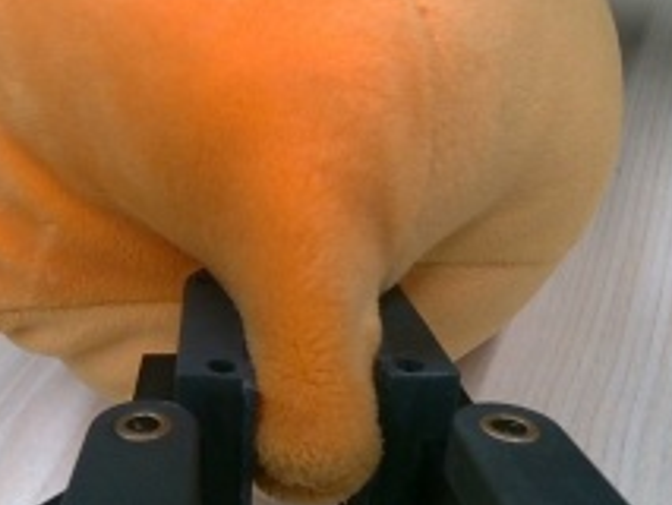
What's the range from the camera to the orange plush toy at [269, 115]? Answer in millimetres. 77 millimetres.
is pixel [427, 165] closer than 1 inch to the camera No.
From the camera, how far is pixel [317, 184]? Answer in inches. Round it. 3 inches.
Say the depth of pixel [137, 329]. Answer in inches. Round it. 4 inches.
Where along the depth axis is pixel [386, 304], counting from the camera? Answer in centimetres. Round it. 10 centimetres.
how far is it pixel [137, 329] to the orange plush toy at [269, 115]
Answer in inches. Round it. 2 inches.
